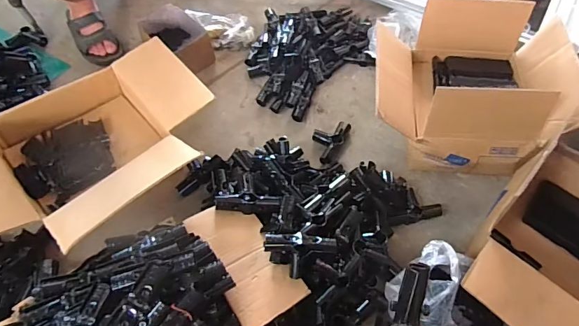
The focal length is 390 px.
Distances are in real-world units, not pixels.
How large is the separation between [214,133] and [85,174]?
1.068ft

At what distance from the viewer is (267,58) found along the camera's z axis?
120.4cm

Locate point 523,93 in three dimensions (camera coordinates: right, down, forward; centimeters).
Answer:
(51.5, -15.3, 83.8)

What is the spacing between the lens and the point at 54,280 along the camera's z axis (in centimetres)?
67.8

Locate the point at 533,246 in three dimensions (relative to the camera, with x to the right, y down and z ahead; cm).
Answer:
(56.4, 19.3, 85.5)

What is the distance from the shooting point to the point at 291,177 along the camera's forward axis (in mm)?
859

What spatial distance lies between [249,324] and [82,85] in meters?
0.75

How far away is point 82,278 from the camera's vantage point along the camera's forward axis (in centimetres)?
68.2

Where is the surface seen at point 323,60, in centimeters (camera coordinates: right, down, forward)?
(10.4, -30.3, 118.3)

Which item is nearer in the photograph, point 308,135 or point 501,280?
point 501,280

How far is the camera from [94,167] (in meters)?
0.95

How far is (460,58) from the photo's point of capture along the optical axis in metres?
1.09

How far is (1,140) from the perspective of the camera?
3.011ft

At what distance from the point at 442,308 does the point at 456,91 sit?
0.46 metres

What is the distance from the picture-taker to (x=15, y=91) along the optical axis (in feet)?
3.65

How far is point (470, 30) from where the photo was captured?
40.90 inches

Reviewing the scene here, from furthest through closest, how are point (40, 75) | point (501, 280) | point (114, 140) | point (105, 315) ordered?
1. point (40, 75)
2. point (114, 140)
3. point (501, 280)
4. point (105, 315)

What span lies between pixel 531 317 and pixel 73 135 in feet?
3.48

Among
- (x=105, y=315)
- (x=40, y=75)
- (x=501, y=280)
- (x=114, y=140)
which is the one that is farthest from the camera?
(x=40, y=75)

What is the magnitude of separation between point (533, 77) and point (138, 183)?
0.97 metres

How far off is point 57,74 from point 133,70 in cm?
31.1
